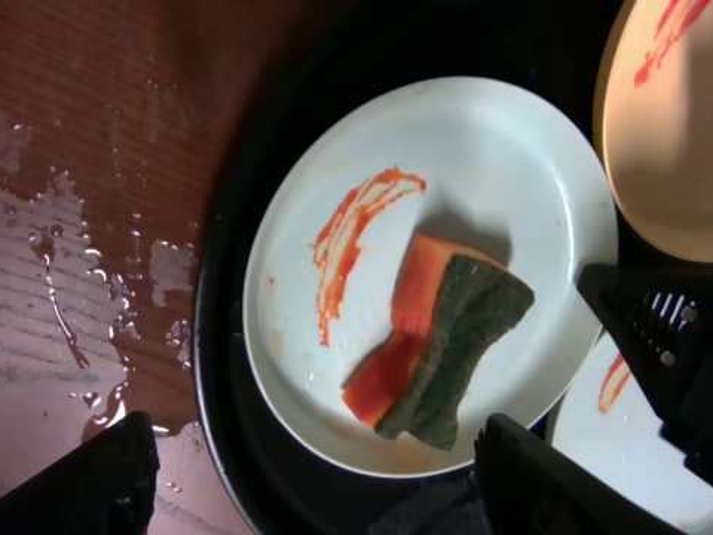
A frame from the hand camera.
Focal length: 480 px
Q1. How much distance separates the camera from the surface at <585, 256>?
A1. About 25.4 centimeters.

Q2. Which one's further back, the surface at <629, 45> or the surface at <698, 237>?
A2. the surface at <698, 237>

Q3. Could you estimate how far the surface at <590, 94> is from the camera?
A3. About 24.0 centimeters from the camera.

Q4. please estimate depth for the surface at <386, 486>
A4. The camera is 26.1 centimeters from the surface at <386, 486>.

Q5. Measure how far the surface at <689, 204> and the surface at <698, 237> are from each other.
A5. Somewhere around 1.8 centimeters.

Q6. If I drew a straight line from the surface at <590, 94> to the surface at <290, 205>, how long would it be?
A6. The distance is about 15.6 centimeters.

Q7. Find the distance between the surface at <585, 256> and the surface at <629, 45>.
A7. Just about 9.8 centimeters.

Q8. the depth at the surface at <689, 204>?
A8. It's roughly 26.7 centimeters from the lens.

